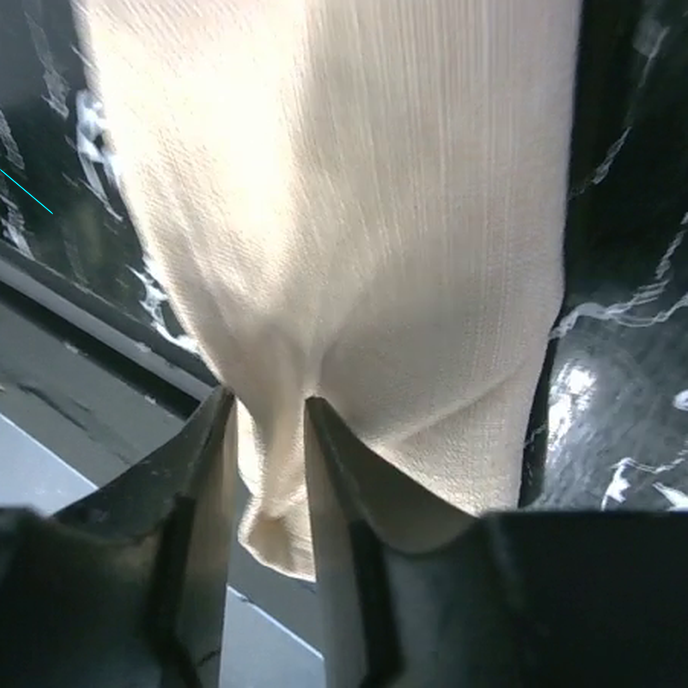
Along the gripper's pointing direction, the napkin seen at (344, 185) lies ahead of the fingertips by 1.5 centimeters.
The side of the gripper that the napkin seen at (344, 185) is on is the right.
